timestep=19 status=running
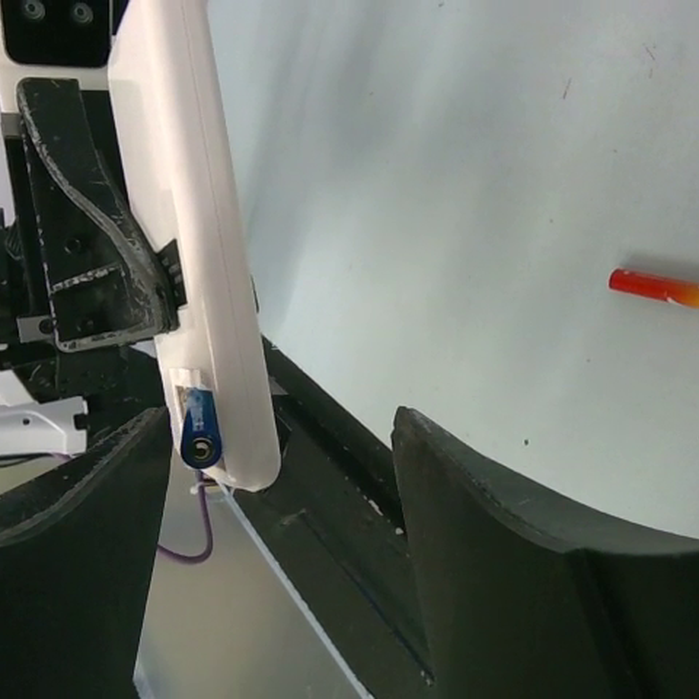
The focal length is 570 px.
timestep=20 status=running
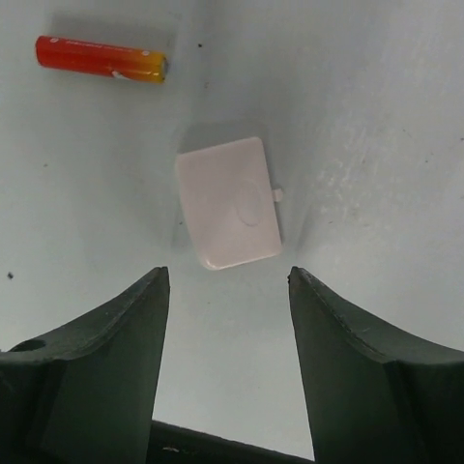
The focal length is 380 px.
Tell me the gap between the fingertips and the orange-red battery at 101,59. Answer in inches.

3.6 in

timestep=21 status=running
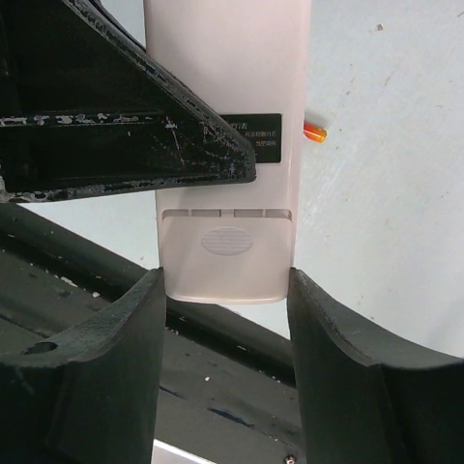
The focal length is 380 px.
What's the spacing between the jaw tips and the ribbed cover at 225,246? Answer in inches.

0.6 in

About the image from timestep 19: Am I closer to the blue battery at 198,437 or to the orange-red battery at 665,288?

the blue battery

